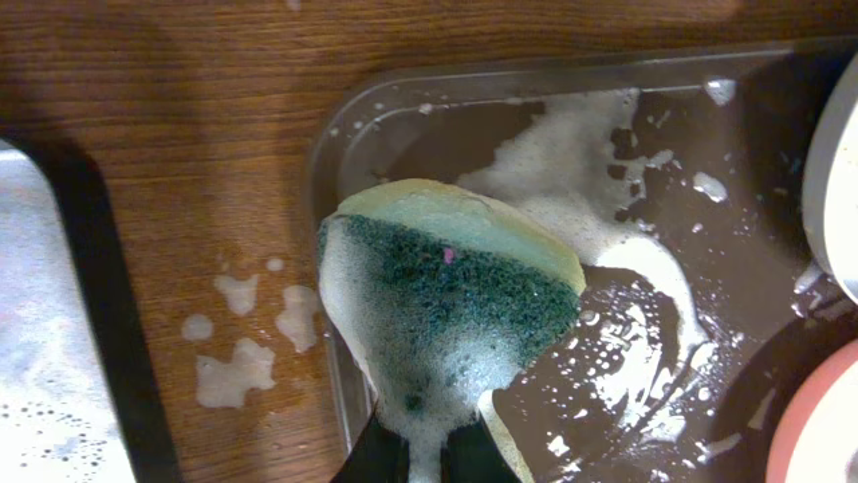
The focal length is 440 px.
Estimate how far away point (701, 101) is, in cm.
20.5
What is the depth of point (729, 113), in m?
0.208
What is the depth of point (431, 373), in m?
0.075
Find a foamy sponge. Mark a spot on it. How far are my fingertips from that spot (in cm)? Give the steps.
Where the fingertips would meet: at (425, 396), depth ≈ 9.5 cm
Foamy sponge: at (451, 282), depth ≈ 7.3 cm
Forward = object depth - fingertip depth = 7.3 - 9.5 = -2.2 cm
Right of the fingertips ≈ 0.4 cm
Down from the fingertips ≈ -2.7 cm
Distance = √(forward² + right² + down²) = √((-2.2)² + 0.4² + (-2.7)²) = 3.5 cm
